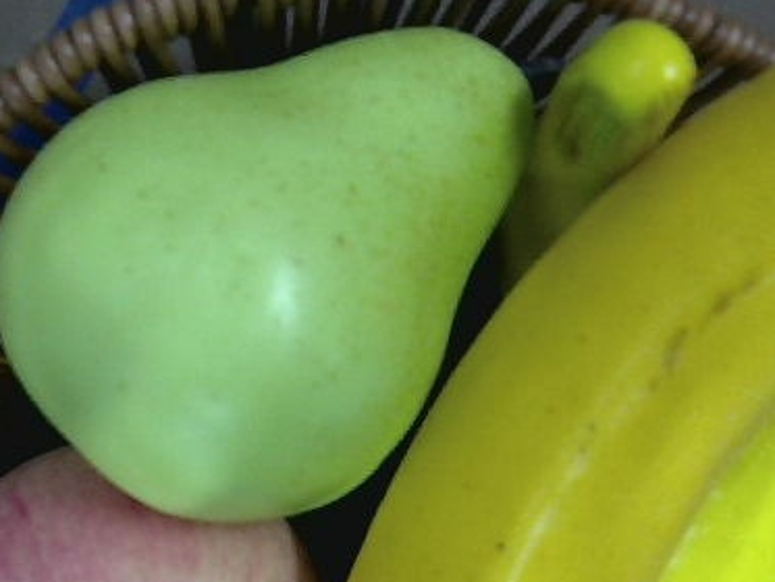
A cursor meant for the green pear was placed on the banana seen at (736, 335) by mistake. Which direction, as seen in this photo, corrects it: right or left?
left

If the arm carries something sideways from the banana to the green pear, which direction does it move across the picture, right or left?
left

